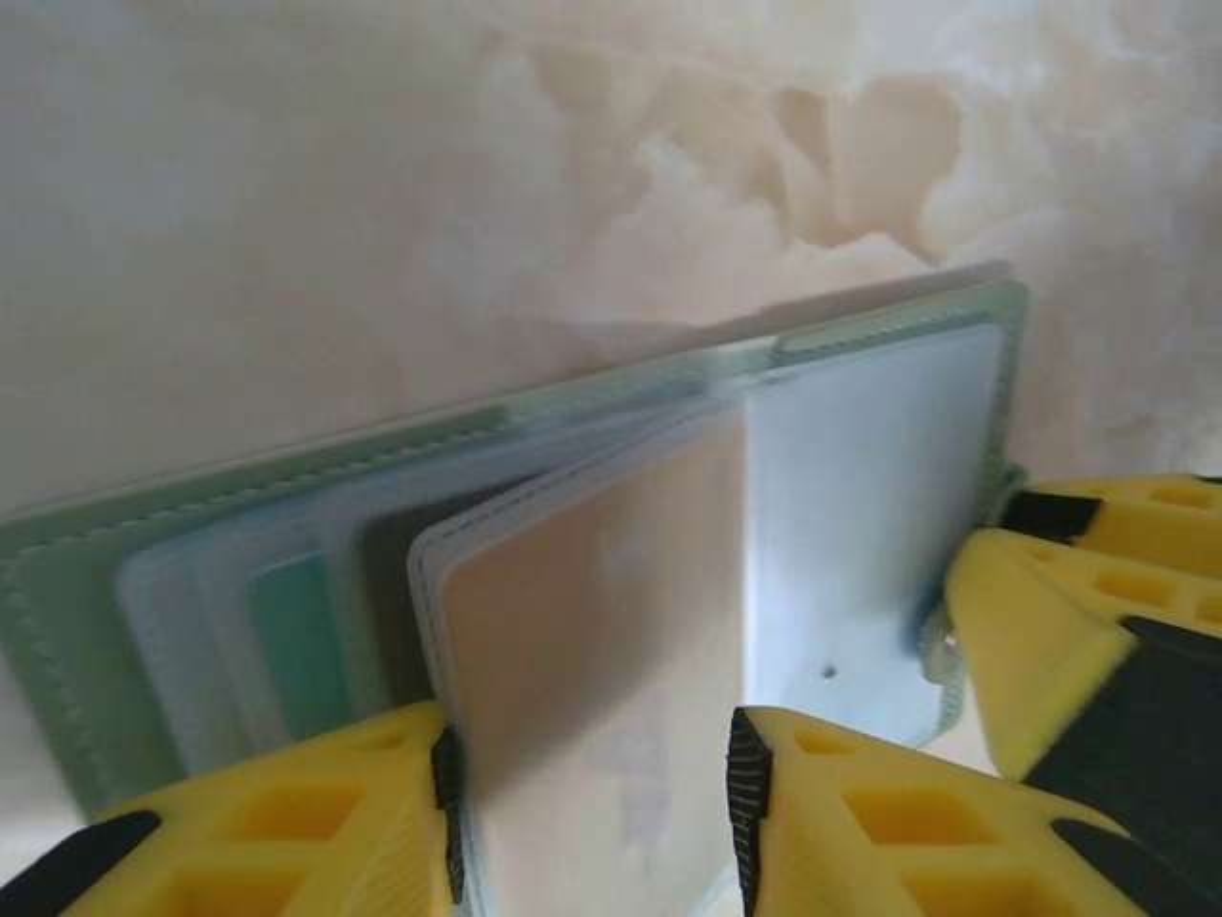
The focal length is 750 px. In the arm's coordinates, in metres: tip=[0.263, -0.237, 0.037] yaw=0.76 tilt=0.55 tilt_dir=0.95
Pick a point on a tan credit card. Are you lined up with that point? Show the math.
Tan credit card: pixel (592, 650)
Going straight down, the gripper lands at: (568, 697)
Error right in the picture ≈ 0.005 m
Error up in the picture ≈ 0.005 m
Picture right, in the arm's axes = (cos(yaw), sin(yaw)) = (cos(0.76), sin(0.76)) = (0.725, 0.689)
Picture up, in the arm's axes = (-sin(yaw), cos(yaw)) = (-0.689, 0.725)
Move = error right × picture right + error up × picture up = 0.005 × (0.725, 0.689) + 0.005 × (-0.689, 0.725) = (0.000, 0.007) m
New position = tip + move = (0.263, -0.237) + (0.000, 0.007) = (0.263, -0.230) m
Length of the move = √(0.000² + 0.007²) = 0.007 m
Lined up (within 0.02 m)? 0.007 < 0.02, so yes
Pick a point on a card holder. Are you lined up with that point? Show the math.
Card holder: pixel (58, 631)
Going straight down, the gripper lands at: (568, 697)
Error right in the picture ≈ -0.055 m
Error up in the picture ≈ 0.019 m
Picture right, in the arm's axes = (cos(yaw), sin(yaw)) = (cos(0.76), sin(0.76)) = (0.725, 0.689)
Picture up, in the arm's axes = (-sin(yaw), cos(yaw)) = (-0.689, 0.725)
Move = error right × picture right + error up × picture up = -0.055 × (0.725, 0.689) + 0.019 × (-0.689, 0.725) = (-0.053, -0.024) m
New position = tip + move = (0.263, -0.237) + (-0.053, -0.024) = (0.210, -0.261) m
Length of the move = √((-0.053)² + (-0.024)²) = 0.058 m
Lined up (within 0.02 m)? 0.058 ≥ 0.02, so no
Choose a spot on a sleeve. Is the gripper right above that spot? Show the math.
Sleeve: pixel (573, 482)
Going straight down, the gripper lands at: (568, 697)
Error right in the picture ≈ 0.004 m
Error up in the picture ≈ 0.029 m
Picture right, in the arm's axes = (cos(yaw), sin(yaw)) = (cos(0.76), sin(0.76)) = (0.725, 0.689)
Picture up, in the arm's axes = (-sin(yaw), cos(yaw)) = (-0.689, 0.725)
Move = error right × picture right + error up × picture up = 0.004 × (0.725, 0.689) + 0.029 × (-0.689, 0.725) = (-0.017, 0.024) m
New position = tip + move = (0.263, -0.237) + (-0.017, 0.024) = (0.246, -0.213) m
Length of the move = √((-0.017)² + 0.024²) = 0.029 m
Lined up (within 0.02 m)? 0.029 ≥ 0.02, so no
